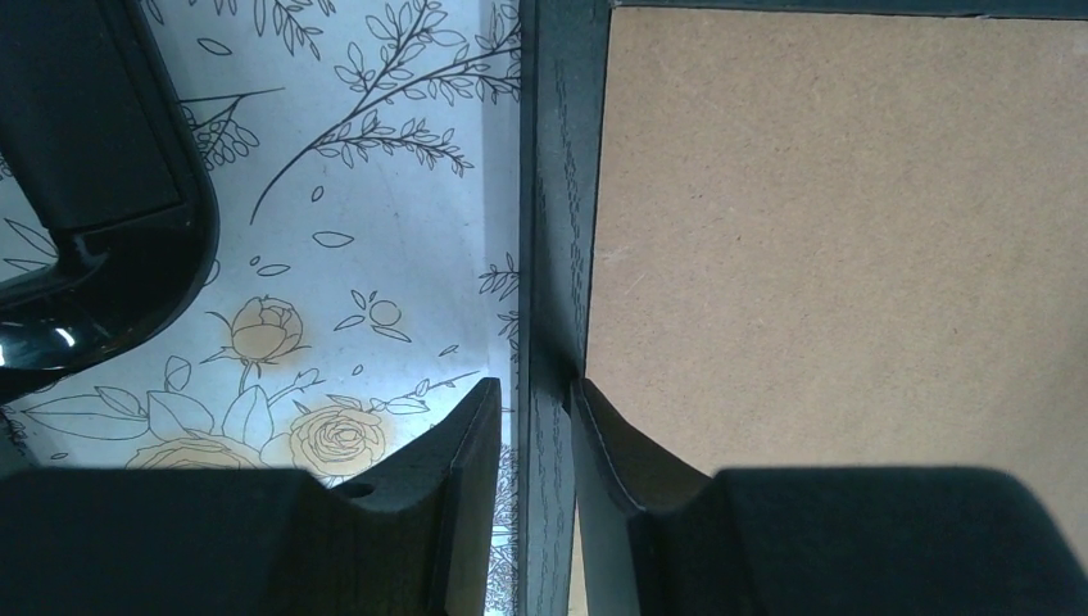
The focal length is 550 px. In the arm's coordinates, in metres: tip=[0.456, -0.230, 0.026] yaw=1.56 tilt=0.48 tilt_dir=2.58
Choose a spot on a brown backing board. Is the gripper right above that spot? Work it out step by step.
Brown backing board: at (841, 302)
Where the gripper would land: (532, 368)
Error right in the image ≈ 0.098 m
Error up in the image ≈ 0.011 m
Image right, in the arm's axes = (cos(yaw), sin(yaw)) = (cos(1.56), sin(1.56)) = (0.011, 1.000)
Image up, in the arm's axes = (-sin(yaw), cos(yaw)) = (-1.000, 0.011)
Move = error right × image right + error up × image up = 0.098 × (0.011, 1.000) + 0.011 × (-1.000, 0.011) = (-0.010, 0.098) m
Target = tip + move = (0.456, -0.230) + (-0.010, 0.098) = (0.446, -0.132) m
Distance to move = √((-0.010)² + 0.098²) = 0.099 m
Lined up (within 0.02 m)? 0.099 ≥ 0.02, so no
